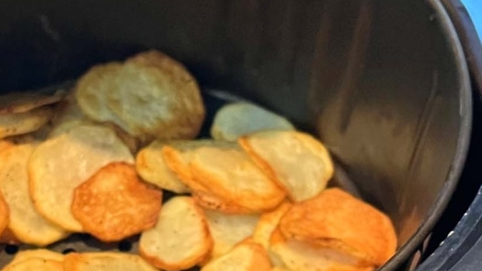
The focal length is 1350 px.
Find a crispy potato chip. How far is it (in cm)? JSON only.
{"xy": [144, 97], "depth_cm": 54.6}
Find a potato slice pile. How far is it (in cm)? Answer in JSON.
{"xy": [129, 202], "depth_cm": 52.9}
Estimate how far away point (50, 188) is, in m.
0.53
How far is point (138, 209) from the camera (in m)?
0.53
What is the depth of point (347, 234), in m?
0.49
